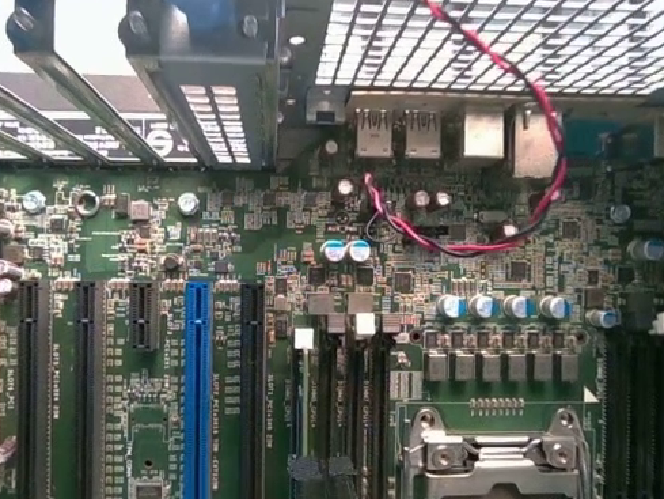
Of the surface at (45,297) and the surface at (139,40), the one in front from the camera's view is the surface at (139,40).
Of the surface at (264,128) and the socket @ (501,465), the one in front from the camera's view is the surface at (264,128).
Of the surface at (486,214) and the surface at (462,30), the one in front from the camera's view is the surface at (462,30).
